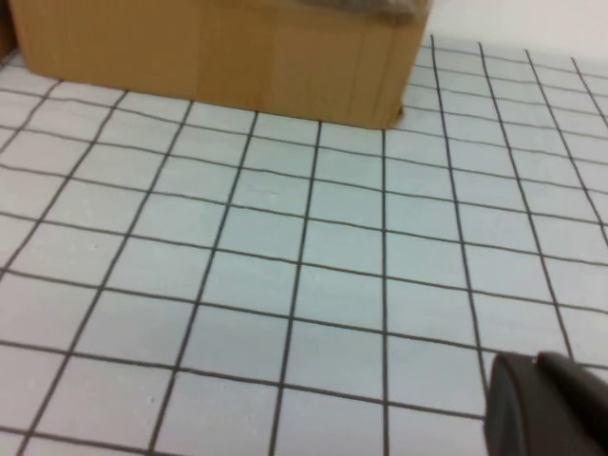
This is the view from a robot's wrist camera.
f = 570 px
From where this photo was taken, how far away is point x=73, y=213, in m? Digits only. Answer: 0.328
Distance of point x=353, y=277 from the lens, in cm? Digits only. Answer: 32.8
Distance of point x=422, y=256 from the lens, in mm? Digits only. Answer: 350
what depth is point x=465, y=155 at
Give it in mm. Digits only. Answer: 443
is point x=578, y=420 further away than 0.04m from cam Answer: Yes.
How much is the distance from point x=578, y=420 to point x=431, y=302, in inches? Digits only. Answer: 9.3
